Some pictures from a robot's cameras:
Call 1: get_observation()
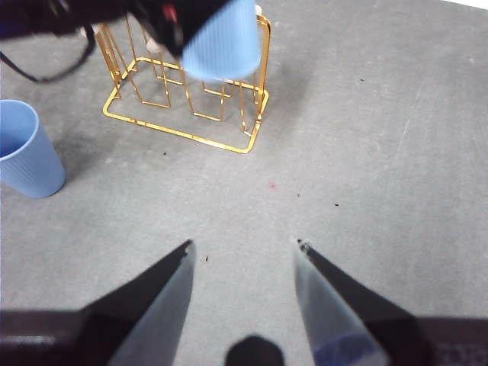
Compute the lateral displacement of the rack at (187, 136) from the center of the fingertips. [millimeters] Left by 90 millimeters.
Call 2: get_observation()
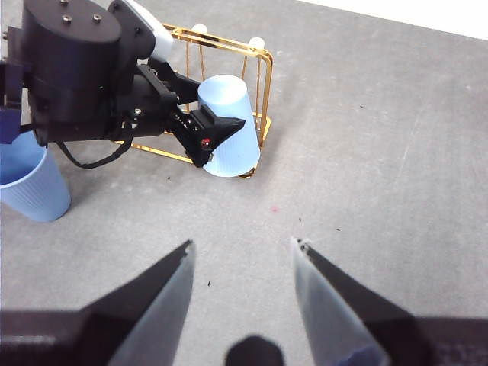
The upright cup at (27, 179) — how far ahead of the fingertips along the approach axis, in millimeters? 218 millimeters.
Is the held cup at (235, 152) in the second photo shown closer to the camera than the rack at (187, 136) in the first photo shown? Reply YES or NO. YES.
